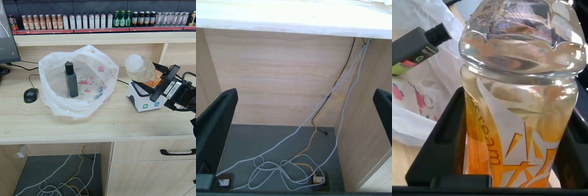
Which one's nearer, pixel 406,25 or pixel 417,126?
pixel 417,126
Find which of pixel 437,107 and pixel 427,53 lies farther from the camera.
pixel 437,107
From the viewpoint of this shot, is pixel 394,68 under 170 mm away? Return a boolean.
False
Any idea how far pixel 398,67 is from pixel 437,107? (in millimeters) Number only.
123
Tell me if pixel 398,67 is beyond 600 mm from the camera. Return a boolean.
False
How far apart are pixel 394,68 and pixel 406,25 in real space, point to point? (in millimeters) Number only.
105
